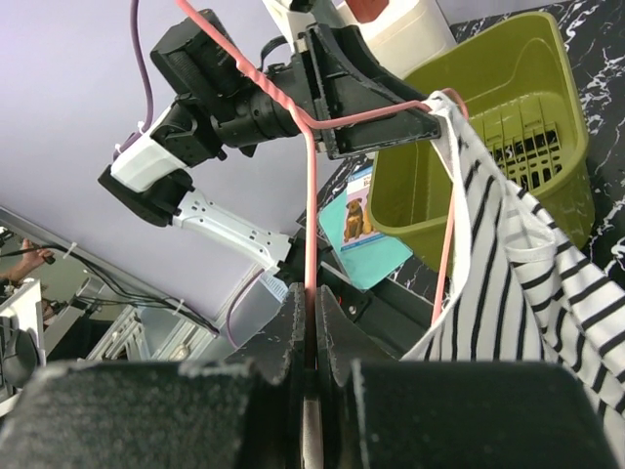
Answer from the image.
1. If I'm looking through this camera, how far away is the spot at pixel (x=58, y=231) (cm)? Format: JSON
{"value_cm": 75.6}
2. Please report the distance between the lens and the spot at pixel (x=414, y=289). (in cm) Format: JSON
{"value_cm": 64.2}
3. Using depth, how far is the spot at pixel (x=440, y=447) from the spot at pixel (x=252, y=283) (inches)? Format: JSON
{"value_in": 37.6}
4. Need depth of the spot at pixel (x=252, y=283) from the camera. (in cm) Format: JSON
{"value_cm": 96.3}
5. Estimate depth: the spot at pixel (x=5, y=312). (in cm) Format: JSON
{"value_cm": 68.5}
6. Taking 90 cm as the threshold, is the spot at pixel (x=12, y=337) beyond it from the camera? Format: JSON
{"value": false}
